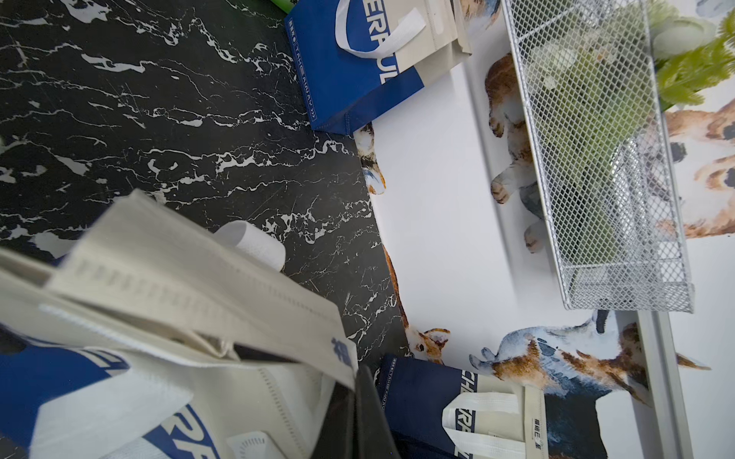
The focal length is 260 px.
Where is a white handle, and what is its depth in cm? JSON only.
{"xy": [412, 24], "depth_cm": 34.6}
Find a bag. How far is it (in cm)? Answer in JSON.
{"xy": [353, 83], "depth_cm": 41.3}
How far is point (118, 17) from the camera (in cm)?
28.8
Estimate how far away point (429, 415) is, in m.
0.425
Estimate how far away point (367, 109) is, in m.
0.465
